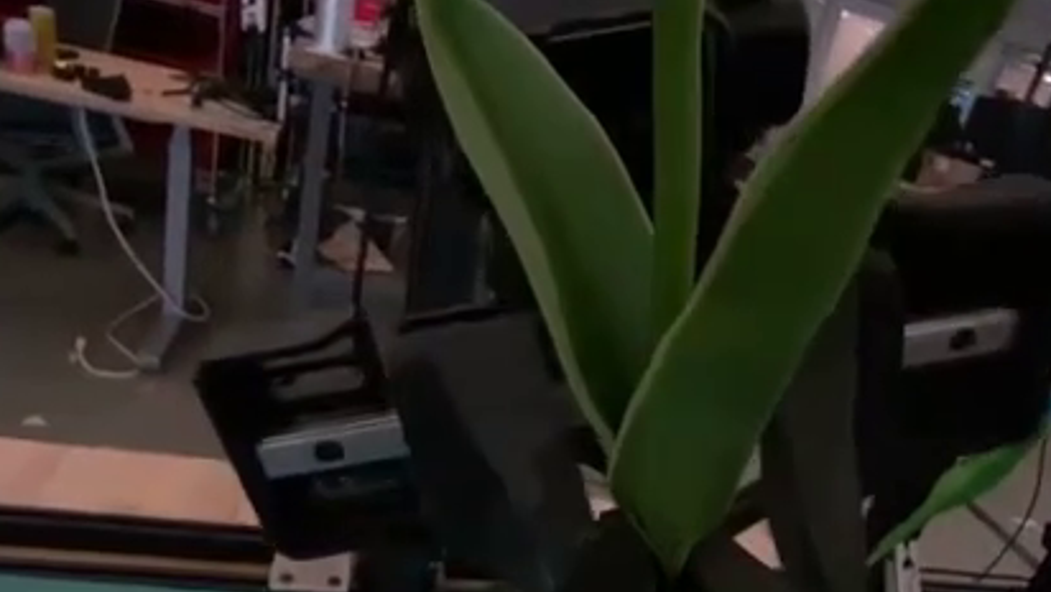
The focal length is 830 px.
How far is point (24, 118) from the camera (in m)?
2.959
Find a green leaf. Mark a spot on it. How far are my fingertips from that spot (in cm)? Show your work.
Where the fingertips would meet: at (671, 560), depth ≈ 11.0 cm
Green leaf: at (534, 144), depth ≈ 11.0 cm
Forward = object depth − fingertip depth = 11.0 − 11.0 = 0.0 cm
Right of the fingertips ≈ -1.8 cm
Down from the fingertips ≈ -5.5 cm
Distance = √(forward² + right² + down²) = √(0.0² + (-1.8)² + (-5.5)²) = 5.8 cm
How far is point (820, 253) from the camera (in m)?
0.094
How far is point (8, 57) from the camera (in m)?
2.273
